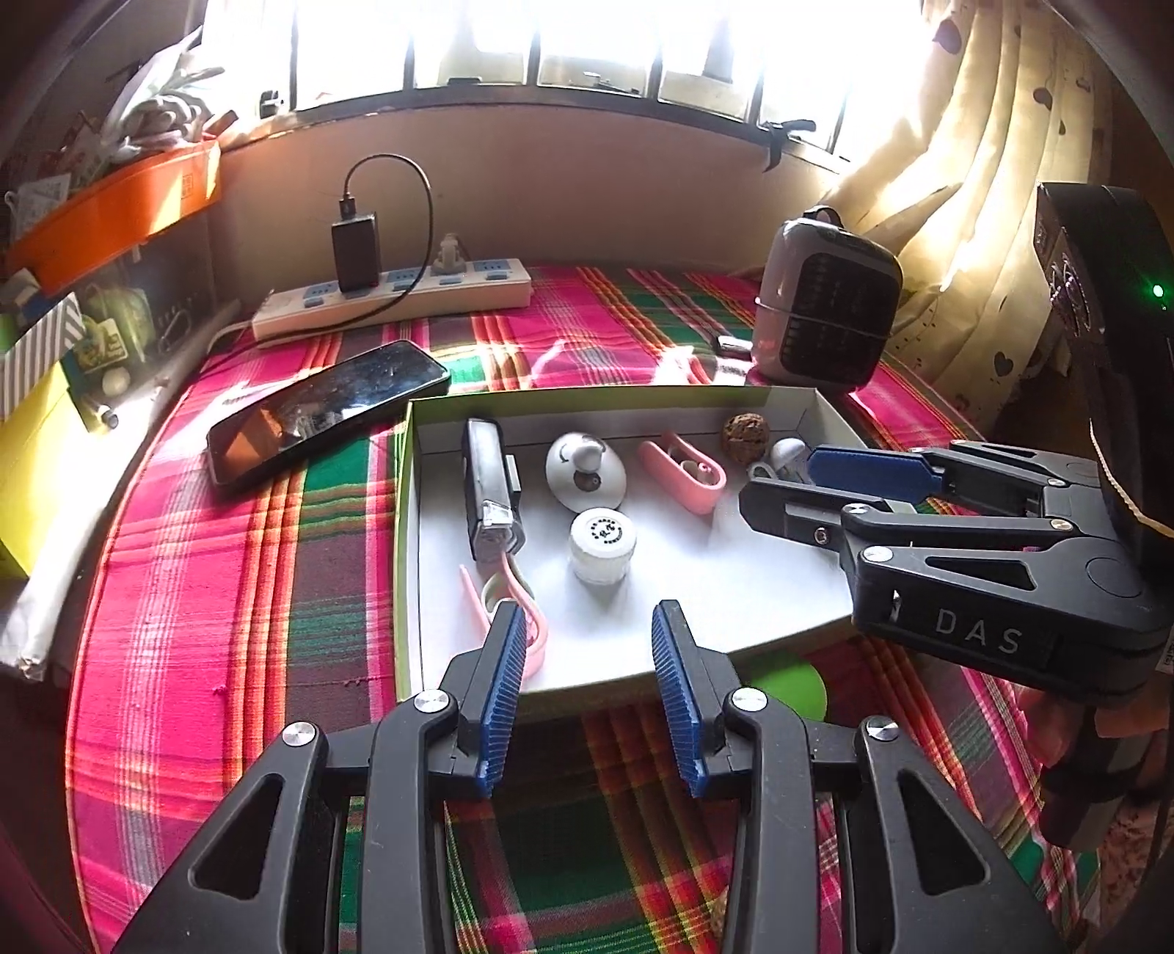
Would a person facing the camera see the black phone to the right of the white dome gadget?
yes
If objects were handed over in order from the top of the image to the bottom, which of the grey heater or the pink clip would be handed over last?
the pink clip
Which side edge of the image is the black phone not close to, left or right?
right
Moving the charger the least distance sideways to touch a side border, which border, left or right, would it touch?
left
If the pink clip were pushed toward the left edge of the photo, would it get horizontally farther from the charger?
no
If I put my fingers on the left side of the white dome gadget, from the camera's view, are they between the white dome gadget and the grey heater?
no
